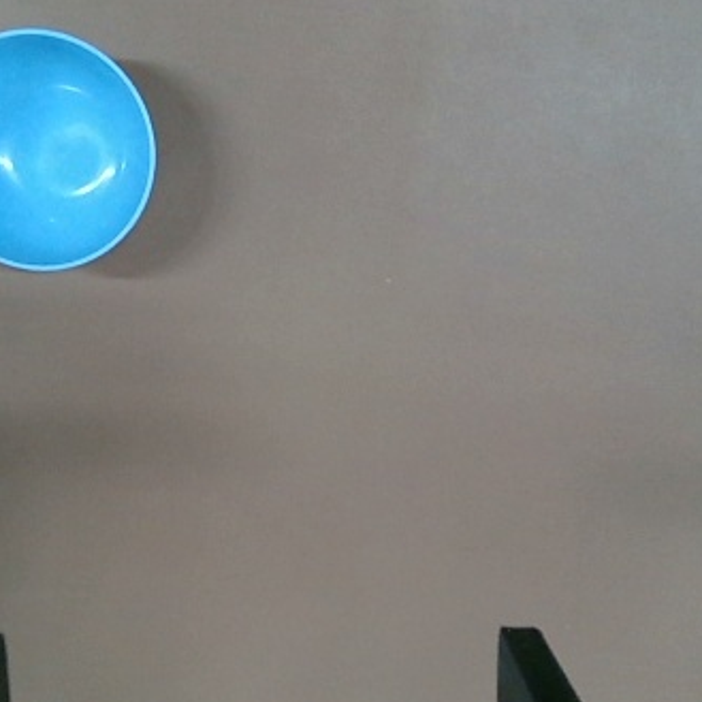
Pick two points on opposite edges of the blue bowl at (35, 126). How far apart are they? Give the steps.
True span ≈ 13.4 cm
Edges: (37, 30), (37, 269)
Span in pixels = 269 − 30 = 239 px
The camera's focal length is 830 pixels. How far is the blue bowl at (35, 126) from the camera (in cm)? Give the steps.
Depth = focal length × true span / span in pixels = 830 × 13.4 / 239 = 46.5 cm
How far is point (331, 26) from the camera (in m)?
0.504
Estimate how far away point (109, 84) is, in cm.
47.8
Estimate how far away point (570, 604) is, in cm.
57.9
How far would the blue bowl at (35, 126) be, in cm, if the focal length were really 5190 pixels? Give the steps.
Depth = focal length × true span / span in pixels = 5190 × 13.4 / 239 = 291.0 cm
